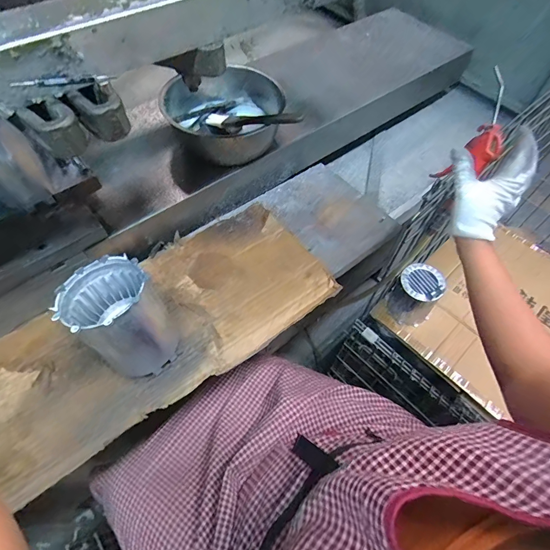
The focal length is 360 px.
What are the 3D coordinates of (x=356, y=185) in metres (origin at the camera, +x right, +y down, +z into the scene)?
(0.173, -0.189, 0.750)

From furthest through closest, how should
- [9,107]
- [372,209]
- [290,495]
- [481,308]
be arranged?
[372,209] > [481,308] > [290,495] > [9,107]

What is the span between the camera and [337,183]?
2.144 feet

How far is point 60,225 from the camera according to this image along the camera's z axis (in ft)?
1.63

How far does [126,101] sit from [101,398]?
2.646ft

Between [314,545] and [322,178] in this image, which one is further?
[322,178]

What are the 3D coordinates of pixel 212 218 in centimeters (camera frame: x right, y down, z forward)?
(-10.6, -9.8, 61.8)

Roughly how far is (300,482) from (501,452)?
25.4cm

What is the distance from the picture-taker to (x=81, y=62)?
0.27 m

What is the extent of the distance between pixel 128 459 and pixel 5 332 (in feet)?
0.94

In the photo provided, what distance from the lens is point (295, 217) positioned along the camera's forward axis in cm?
60.6

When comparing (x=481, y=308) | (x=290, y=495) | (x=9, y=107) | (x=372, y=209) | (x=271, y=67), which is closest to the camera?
(x=9, y=107)

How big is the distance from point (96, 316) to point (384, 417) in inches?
16.56

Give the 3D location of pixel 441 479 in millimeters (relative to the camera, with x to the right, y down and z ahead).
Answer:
(125, 153, 270)

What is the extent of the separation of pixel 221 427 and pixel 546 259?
2.733ft

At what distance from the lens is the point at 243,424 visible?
0.59 m

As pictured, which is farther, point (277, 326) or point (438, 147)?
point (438, 147)

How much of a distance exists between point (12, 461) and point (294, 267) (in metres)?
0.40

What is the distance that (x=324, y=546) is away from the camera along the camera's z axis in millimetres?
268

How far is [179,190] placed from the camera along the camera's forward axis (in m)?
0.55

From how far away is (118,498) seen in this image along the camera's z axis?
563mm

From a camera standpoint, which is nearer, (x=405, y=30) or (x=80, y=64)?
(x=80, y=64)

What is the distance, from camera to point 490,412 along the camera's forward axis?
668 mm
